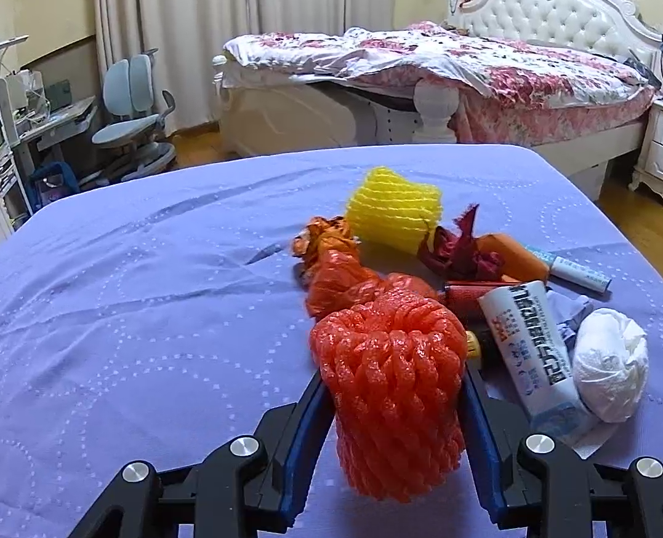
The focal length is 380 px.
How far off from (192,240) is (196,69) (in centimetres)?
268.4

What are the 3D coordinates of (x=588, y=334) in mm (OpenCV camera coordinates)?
(126, 32, 154)

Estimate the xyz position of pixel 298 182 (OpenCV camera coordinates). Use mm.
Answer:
(-36, -92, 399)

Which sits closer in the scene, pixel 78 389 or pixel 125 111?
pixel 78 389

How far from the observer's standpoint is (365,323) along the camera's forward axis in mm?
115

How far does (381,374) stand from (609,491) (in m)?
0.06

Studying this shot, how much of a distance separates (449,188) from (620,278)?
0.617ft

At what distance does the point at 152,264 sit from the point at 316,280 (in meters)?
0.18

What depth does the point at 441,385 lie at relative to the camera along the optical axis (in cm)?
9.5

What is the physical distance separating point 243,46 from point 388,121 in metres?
1.18

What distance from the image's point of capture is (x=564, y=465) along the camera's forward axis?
57mm

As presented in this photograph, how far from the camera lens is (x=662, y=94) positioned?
1.31 meters

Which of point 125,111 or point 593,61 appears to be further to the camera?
point 125,111

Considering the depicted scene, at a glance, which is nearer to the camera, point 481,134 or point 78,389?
point 78,389

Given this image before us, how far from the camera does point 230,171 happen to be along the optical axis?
448 mm

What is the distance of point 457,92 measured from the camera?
0.66m

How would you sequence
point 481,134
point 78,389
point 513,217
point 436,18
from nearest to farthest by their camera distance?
point 78,389 < point 513,217 < point 481,134 < point 436,18

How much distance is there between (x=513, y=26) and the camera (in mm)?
2084

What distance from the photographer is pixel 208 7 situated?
7.043 ft

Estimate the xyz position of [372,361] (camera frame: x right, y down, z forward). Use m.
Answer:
(0.010, 0.024, 0.097)

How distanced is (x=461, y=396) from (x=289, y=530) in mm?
102

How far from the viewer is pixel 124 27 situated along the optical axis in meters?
1.93

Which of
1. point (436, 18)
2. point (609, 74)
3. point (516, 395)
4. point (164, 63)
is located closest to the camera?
point (516, 395)
